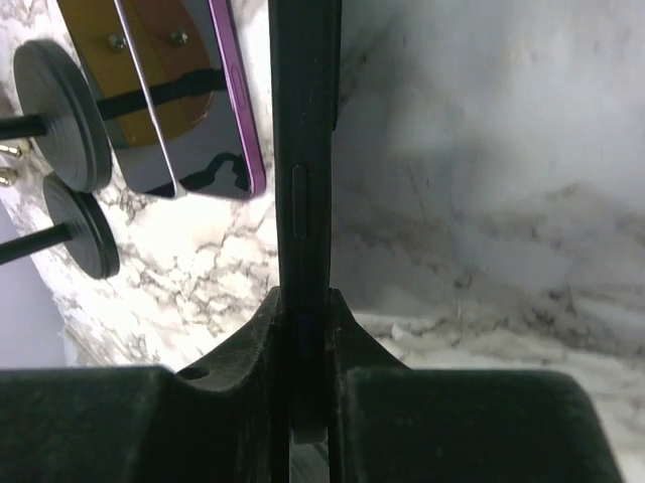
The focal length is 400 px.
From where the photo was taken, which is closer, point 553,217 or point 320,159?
point 320,159

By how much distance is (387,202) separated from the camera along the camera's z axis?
14.6 cm

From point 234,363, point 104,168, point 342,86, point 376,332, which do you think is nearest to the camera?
point 234,363

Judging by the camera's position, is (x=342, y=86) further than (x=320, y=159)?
Yes

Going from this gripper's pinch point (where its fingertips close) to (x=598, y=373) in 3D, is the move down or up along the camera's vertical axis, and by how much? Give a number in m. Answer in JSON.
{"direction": "down", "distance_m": 0.021}

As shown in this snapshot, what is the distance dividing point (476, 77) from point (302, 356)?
91 millimetres

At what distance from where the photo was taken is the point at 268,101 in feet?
0.534

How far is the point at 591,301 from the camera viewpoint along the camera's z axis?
113mm

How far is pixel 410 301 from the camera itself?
0.158 meters

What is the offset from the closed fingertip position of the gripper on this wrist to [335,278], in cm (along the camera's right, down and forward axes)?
(1.0, -0.4, 3.2)

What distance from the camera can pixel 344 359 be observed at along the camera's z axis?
0.256ft

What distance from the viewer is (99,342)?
1.909 ft

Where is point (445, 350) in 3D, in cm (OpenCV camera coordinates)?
(4.8, 4.2, 15.6)

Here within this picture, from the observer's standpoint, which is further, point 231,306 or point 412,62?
point 231,306

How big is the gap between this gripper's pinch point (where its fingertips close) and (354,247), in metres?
0.030

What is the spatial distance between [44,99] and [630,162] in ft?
1.105

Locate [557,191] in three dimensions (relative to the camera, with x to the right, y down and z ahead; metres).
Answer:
(0.064, -0.015, 0.108)

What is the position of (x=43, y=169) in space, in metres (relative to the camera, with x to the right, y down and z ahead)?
(-0.298, -0.079, 0.412)

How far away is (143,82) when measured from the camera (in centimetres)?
20.3

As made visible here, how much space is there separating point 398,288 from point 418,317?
0.014 meters

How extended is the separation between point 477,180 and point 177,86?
14.4 cm

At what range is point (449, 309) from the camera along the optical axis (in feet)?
0.482

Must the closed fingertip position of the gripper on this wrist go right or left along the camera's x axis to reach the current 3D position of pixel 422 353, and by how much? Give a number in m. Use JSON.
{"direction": "right", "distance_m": 0.046}

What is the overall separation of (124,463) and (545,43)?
11.7cm

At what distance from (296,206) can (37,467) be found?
66 millimetres

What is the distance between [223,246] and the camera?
23.4 cm

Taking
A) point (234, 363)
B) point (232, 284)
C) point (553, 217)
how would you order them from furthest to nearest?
point (232, 284) → point (553, 217) → point (234, 363)
